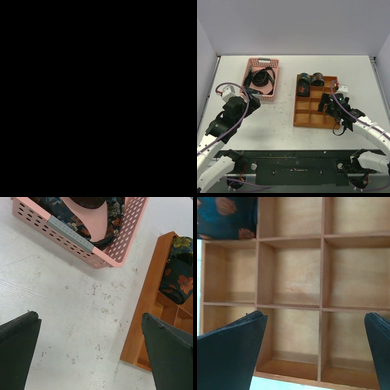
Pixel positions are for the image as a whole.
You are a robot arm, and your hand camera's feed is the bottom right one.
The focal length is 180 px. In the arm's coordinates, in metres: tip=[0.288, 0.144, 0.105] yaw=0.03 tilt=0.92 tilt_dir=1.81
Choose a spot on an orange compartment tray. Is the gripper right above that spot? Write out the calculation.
Orange compartment tray: pixel (291, 305)
Spot straight below the gripper: (326, 310)
Error right in the picture ≈ -0.053 m
Error up in the picture ≈ 0.004 m
Picture right, in the arm's axes = (cos(yaw), sin(yaw)) = (cos(0.03), sin(0.03)) = (1.000, 0.030)
Picture up, in the arm's axes = (-sin(yaw), cos(yaw)) = (-0.030, 1.000)
Move = error right × picture right + error up × picture up = -0.053 × (1.000, 0.030) + 0.004 × (-0.030, 1.000) = (-0.053, 0.002) m
Target = tip + move = (0.288, 0.144) + (-0.053, 0.002) = (0.235, 0.146) m
Length of the move = √((-0.053)² + 0.002²) = 0.053 m
Lined up (within 0.02 m)? 0.053 ≥ 0.02, so no
